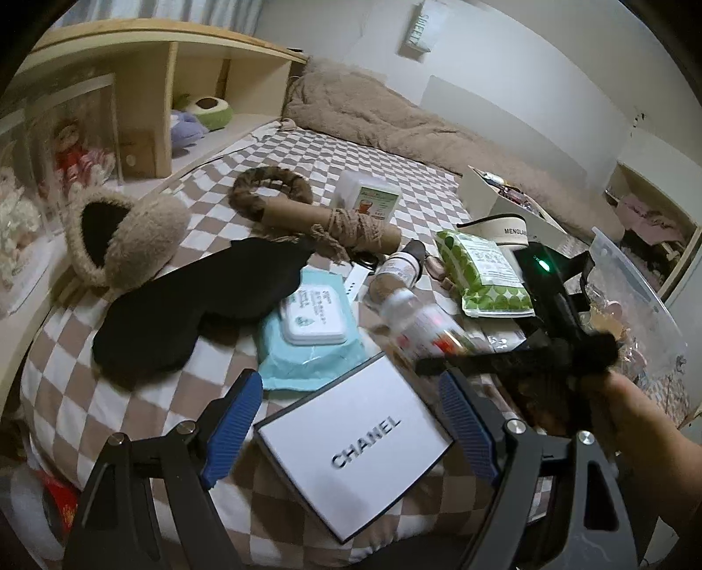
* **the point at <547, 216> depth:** 27.4 inches
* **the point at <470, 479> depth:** 7.5 inches
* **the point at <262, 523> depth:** 5.2 inches
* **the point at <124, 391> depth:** 6.1 inches
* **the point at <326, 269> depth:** 13.4 inches
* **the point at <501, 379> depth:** 11.2 inches
